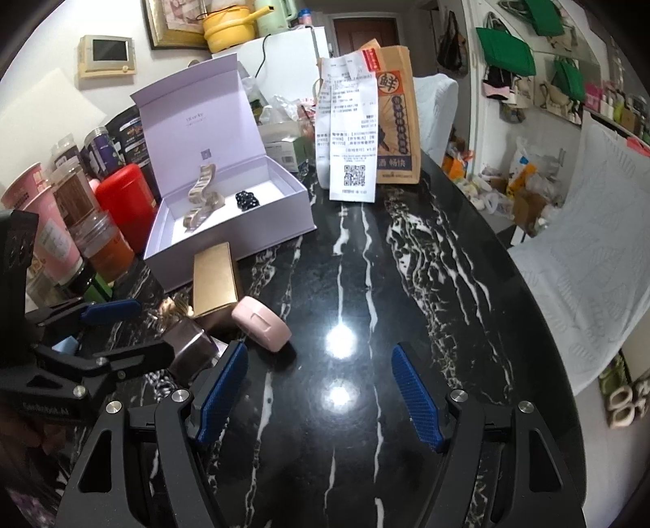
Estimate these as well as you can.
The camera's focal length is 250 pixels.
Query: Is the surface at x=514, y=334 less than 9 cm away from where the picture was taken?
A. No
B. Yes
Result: A
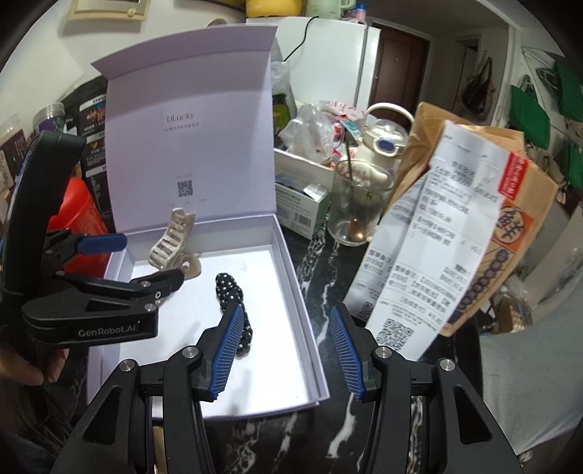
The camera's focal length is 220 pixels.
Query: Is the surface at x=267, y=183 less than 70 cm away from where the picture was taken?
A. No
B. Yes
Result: B
